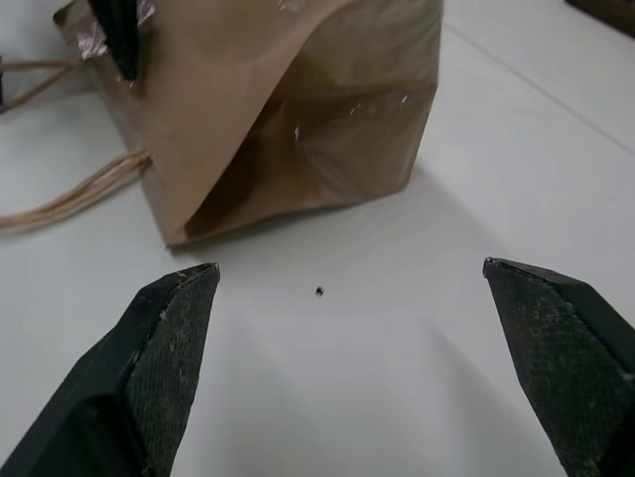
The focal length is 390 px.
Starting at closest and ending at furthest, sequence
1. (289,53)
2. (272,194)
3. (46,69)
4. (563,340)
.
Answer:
(563,340) → (289,53) → (272,194) → (46,69)

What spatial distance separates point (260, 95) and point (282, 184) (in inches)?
1.94

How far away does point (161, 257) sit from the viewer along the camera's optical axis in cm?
17.7

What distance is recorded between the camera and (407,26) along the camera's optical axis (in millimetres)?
139

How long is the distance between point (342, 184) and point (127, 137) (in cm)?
12.0

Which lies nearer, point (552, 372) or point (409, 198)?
point (552, 372)

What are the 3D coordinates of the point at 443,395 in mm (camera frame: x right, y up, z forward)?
(49, -58, 146)

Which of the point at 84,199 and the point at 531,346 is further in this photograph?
the point at 84,199

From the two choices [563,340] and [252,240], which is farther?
[252,240]

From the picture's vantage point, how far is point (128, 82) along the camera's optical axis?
0.620 feet

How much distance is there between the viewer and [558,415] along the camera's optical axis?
74mm

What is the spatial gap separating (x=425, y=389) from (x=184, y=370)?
0.331ft

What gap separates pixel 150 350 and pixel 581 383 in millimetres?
73

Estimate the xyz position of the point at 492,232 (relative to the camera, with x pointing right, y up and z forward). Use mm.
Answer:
(97, 4, 210)

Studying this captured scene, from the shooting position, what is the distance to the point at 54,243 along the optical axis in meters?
0.177

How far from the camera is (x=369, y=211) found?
212 mm

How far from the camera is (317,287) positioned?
7.03 inches

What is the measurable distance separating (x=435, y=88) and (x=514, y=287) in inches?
4.44

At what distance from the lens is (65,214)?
0.596ft

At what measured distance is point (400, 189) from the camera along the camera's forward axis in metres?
0.216

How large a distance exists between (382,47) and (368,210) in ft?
0.291

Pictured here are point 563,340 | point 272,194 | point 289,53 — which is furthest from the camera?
point 272,194

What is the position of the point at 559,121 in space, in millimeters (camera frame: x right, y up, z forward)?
(181, 86, 285)
